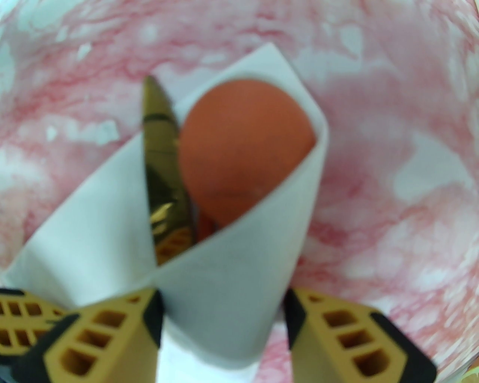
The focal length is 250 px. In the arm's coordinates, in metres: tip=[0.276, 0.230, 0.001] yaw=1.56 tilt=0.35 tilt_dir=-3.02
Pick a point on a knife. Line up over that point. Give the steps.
Knife: at (161, 160)
Spot straight below the gripper: (230, 303)
Error right in the image ≈ -0.023 m
Error up in the image ≈ 0.056 m
Image right, in the arm's axes = (cos(yaw), sin(yaw)) = (cos(1.56), sin(1.56)) = (0.011, 1.000)
Image up, in the arm's axes = (-sin(yaw), cos(yaw)) = (-1.000, 0.011)
Move = error right * image right + error up * image up = -0.023 * (0.011, 1.000) + 0.056 * (-1.000, 0.011) = (-0.056, -0.022) m
New position = tip + move = (0.276, 0.230) + (-0.056, -0.022) = (0.220, 0.208) m
Distance to move = sqrt((-0.056)^2 + (-0.022)^2) = 0.060 m
Lined up already (within 0.02 m)? 0.060 >= 0.02, so no
